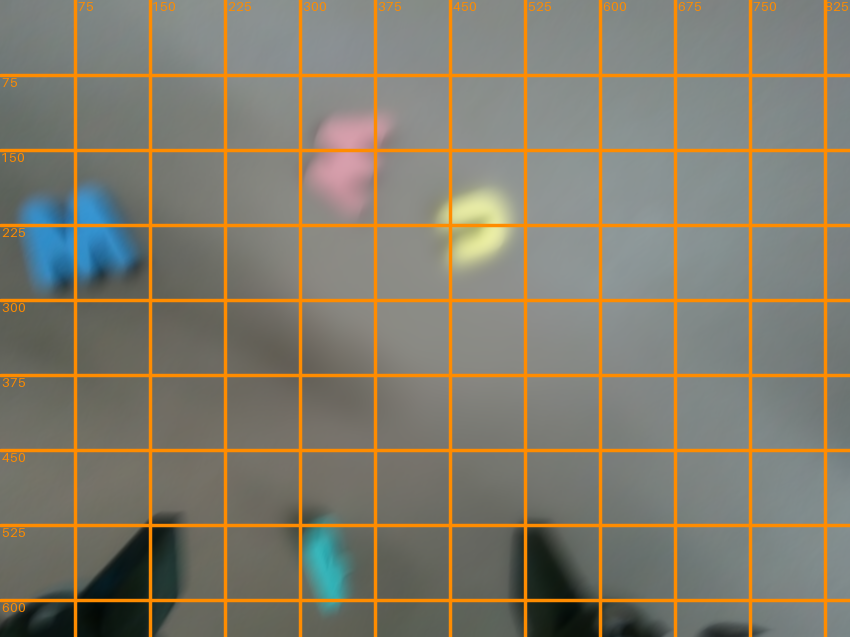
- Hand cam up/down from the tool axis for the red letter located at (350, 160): up
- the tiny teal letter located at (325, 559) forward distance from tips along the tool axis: 7.2cm
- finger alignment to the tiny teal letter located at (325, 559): left: 1.5cm / down: 3.9cm
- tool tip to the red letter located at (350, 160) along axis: 5.4cm
